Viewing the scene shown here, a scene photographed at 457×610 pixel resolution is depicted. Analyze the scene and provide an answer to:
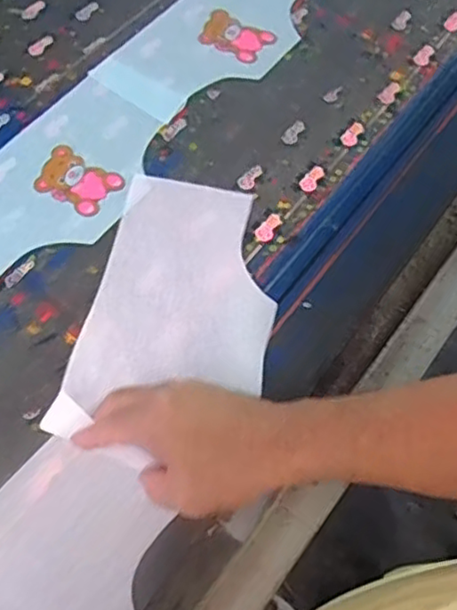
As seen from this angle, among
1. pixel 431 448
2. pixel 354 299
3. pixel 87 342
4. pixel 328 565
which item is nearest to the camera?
pixel 431 448

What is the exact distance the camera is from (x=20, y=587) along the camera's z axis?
1.547ft

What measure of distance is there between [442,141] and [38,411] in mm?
513

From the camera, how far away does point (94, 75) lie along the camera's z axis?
0.710 m

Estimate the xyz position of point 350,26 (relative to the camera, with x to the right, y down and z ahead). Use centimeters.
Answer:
(14.8, -33.8, 76.2)

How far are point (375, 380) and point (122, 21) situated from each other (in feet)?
1.707

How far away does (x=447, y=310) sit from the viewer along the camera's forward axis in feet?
1.949

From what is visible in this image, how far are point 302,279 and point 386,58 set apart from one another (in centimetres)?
31.4

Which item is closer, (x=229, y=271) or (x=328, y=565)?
(x=229, y=271)

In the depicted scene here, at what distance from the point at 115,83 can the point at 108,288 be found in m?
0.266

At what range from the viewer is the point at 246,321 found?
1.842ft

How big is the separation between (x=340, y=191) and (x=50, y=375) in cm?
33.9

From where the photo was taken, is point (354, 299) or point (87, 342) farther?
point (354, 299)

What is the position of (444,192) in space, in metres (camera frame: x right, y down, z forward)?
(0.237, -0.123, 0.690)

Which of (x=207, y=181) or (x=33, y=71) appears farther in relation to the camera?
(x=33, y=71)

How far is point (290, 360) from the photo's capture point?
56.6 cm

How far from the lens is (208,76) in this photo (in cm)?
71.2

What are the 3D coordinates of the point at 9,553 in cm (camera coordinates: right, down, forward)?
(-16.7, 18.9, 48.1)

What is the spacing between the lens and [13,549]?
1.582ft

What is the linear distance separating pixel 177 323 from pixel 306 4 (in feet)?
1.531

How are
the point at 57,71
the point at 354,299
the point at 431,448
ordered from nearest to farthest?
the point at 431,448
the point at 354,299
the point at 57,71

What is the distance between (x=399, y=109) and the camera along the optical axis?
69.8 centimetres

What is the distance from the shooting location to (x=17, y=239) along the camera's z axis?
1.995ft
